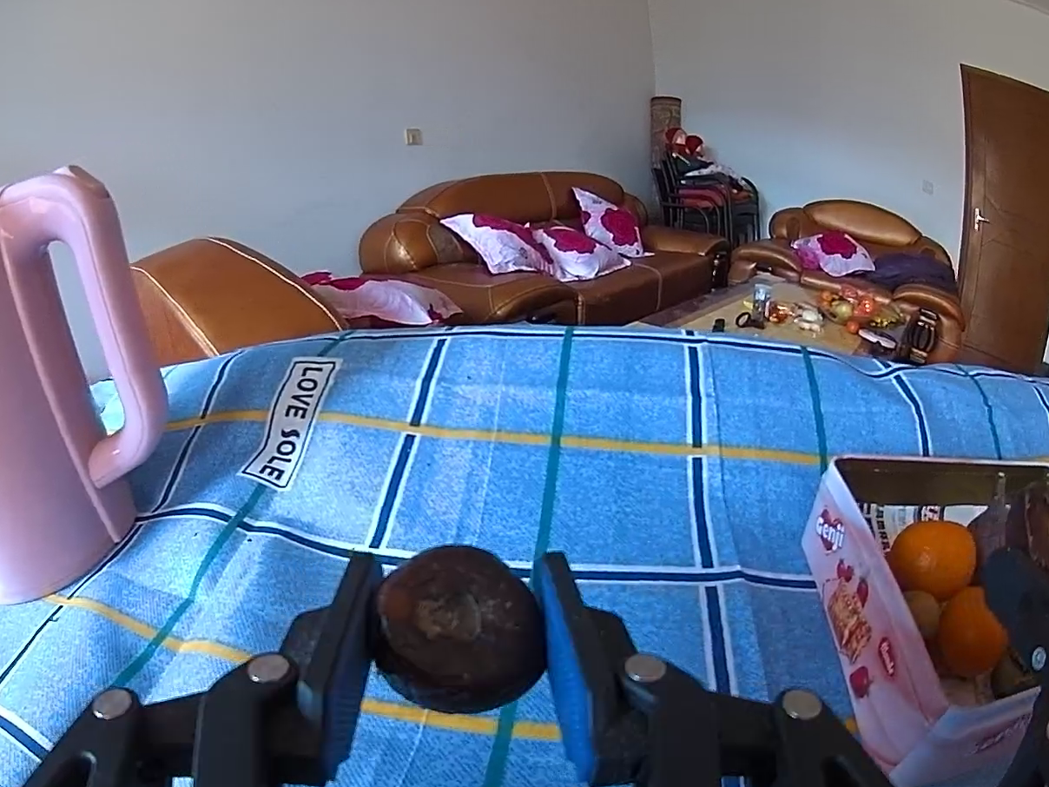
**Question:** If a divider were set up midway between the pink kettle and the dark round fruit @ x=460, y=629, which compartment would the dark round fruit @ x=460, y=629 end up in, from the camera's view: right or left?
**Answer:** right

**Question:** If a tool sweeps the dark round fruit @ x=460, y=629 rightward in the camera image, does the dark round fruit @ x=460, y=629 get closer to the pink kettle?
**Answer:** no

**Question:** Moving straight from the camera at a steady speed, which of the dark round fruit @ x=460, y=629 or the pink kettle would be reached sooner?
**Answer:** the dark round fruit

**Question:** With +z pointing forward from the camera, does the dark round fruit @ x=460, y=629 have the lesser z coordinate compared with the pink kettle?
**Answer:** yes

